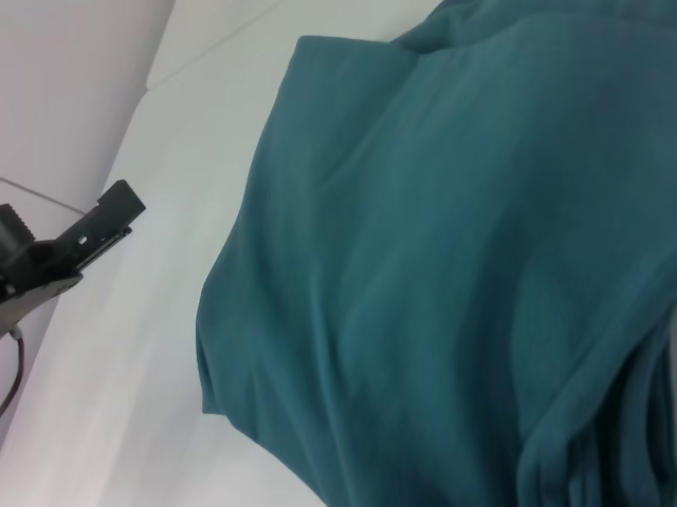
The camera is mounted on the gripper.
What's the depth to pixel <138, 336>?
54.3 centimeters.
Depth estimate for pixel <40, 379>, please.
71.8 centimeters.
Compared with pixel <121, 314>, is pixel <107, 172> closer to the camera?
No.
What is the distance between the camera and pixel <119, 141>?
87.7 centimeters.
